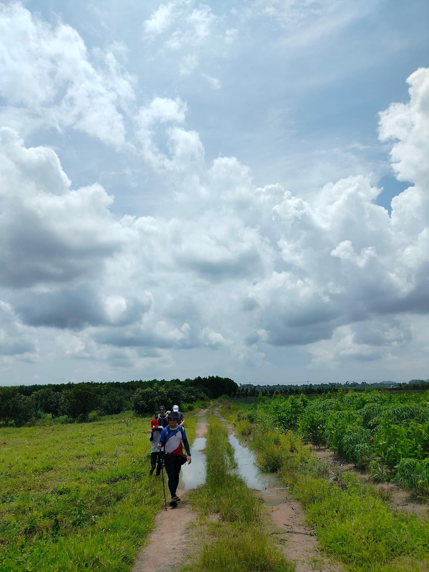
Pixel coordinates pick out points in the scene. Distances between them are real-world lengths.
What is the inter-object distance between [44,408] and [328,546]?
4061cm

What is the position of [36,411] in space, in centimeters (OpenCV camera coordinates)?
(-1746, 1234, 3656)

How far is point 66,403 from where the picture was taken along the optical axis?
37000 millimetres

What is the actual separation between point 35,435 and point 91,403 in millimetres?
12538

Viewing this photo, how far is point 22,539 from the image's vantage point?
22.0 ft

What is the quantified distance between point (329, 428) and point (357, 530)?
6.30 m

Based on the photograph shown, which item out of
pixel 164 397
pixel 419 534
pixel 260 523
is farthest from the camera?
pixel 164 397

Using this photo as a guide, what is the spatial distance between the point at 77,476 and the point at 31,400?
27.3 meters

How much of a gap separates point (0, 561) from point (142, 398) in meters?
36.9

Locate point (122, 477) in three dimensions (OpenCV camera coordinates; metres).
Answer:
(-2.90, 6.03, 11.72)

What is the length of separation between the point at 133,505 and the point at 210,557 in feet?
12.1

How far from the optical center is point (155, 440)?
11539mm

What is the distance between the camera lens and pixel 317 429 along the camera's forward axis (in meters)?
15.1

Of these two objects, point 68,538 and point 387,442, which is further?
point 387,442

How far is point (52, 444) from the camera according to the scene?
20.4 metres

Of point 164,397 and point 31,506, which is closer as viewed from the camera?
point 31,506

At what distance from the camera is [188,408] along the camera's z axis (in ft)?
159

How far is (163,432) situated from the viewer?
30.3 feet

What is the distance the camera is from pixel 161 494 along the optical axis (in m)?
9.66

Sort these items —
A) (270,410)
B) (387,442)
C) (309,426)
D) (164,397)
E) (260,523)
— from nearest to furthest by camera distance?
(260,523), (387,442), (309,426), (270,410), (164,397)

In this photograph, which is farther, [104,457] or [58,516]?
[104,457]

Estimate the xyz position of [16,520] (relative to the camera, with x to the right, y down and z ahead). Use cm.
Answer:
(-415, 492, 783)

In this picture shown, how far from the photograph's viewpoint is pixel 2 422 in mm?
34406
